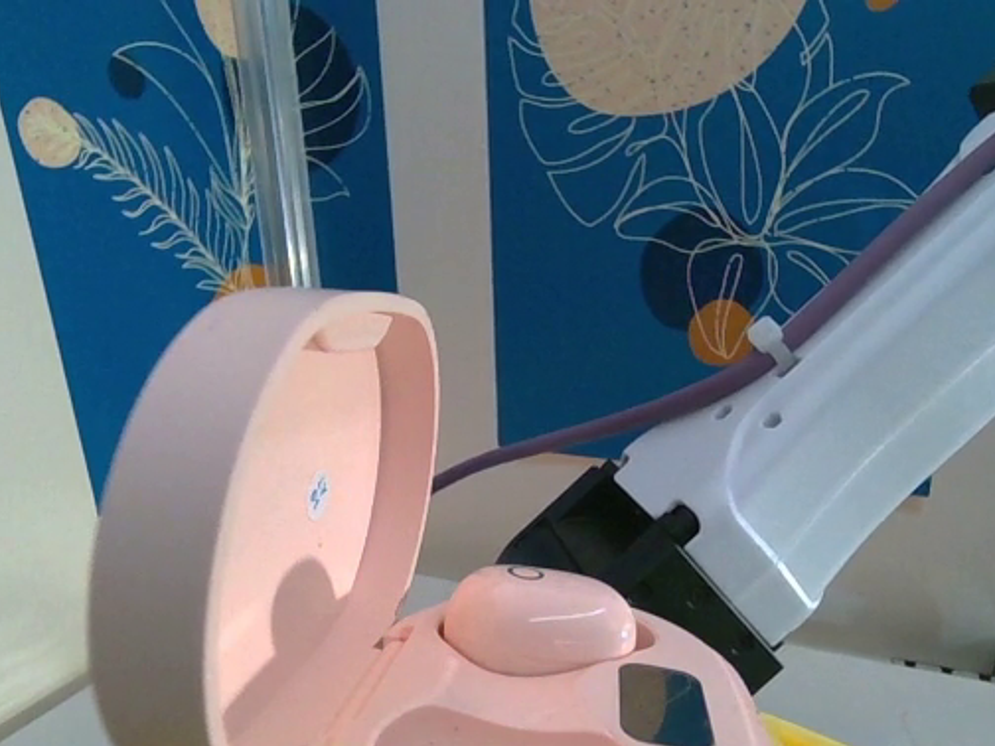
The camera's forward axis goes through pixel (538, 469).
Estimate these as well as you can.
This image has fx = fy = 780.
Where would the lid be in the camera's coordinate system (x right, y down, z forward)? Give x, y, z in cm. (-2.3, 0.2, 6.5)
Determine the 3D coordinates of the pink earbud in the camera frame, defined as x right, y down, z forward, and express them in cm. (-0.2, 1.7, 8.6)
